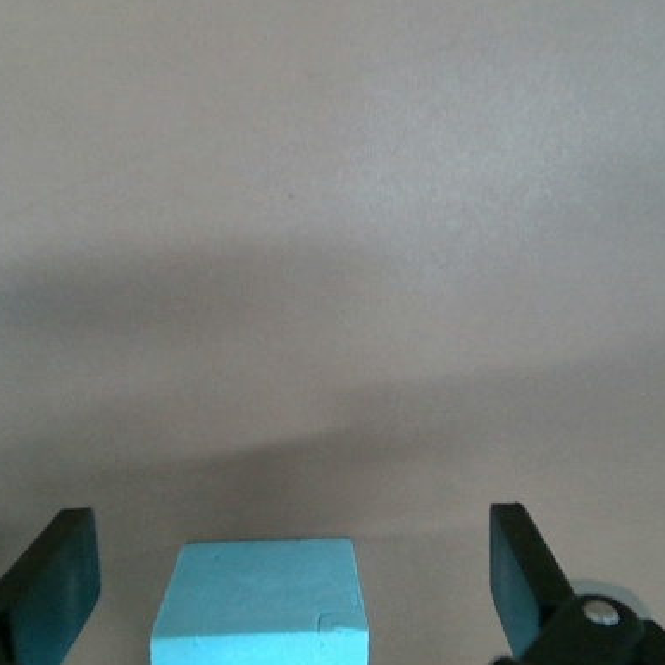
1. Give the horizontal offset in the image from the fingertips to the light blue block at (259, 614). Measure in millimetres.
13 mm to the left
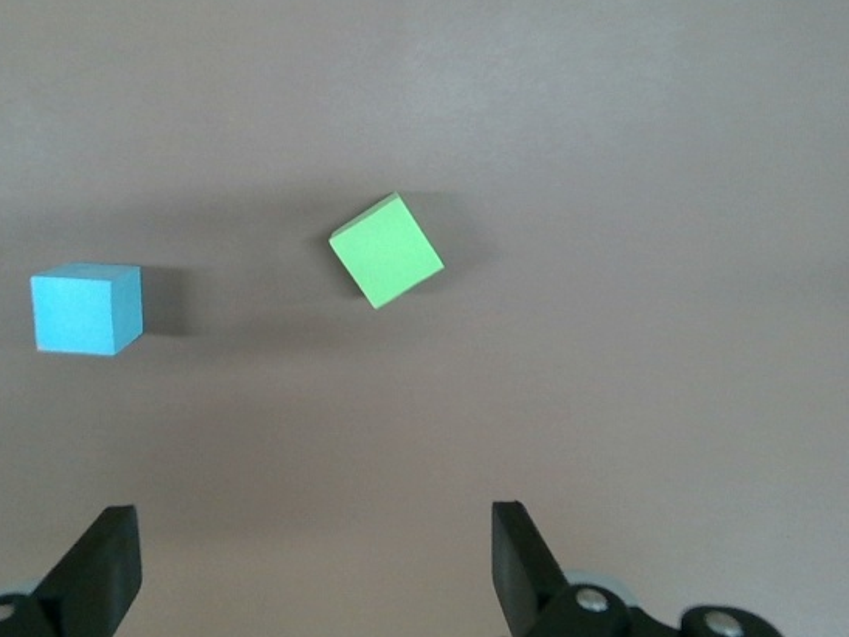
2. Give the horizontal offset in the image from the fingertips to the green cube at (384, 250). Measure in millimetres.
33 mm to the right
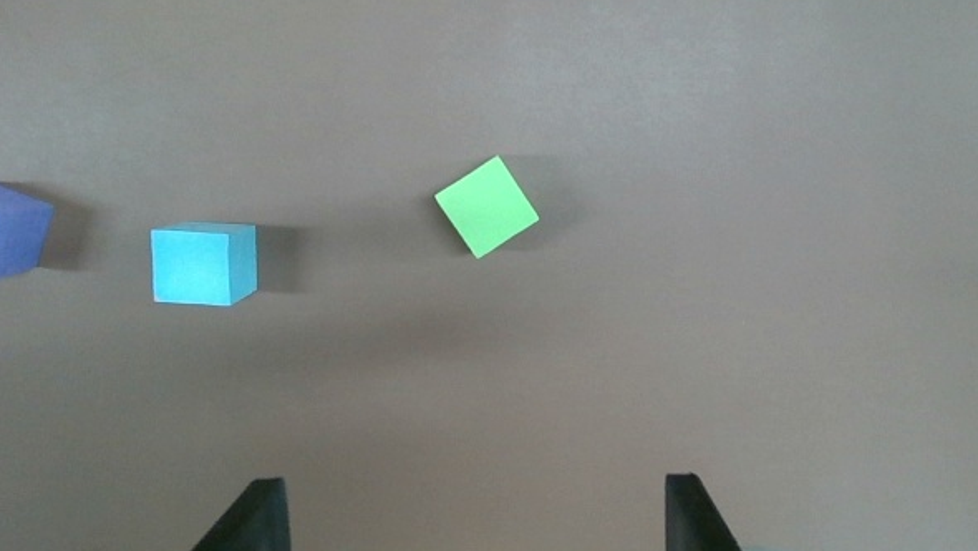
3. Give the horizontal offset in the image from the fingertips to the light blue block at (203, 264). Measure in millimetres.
237 mm to the left
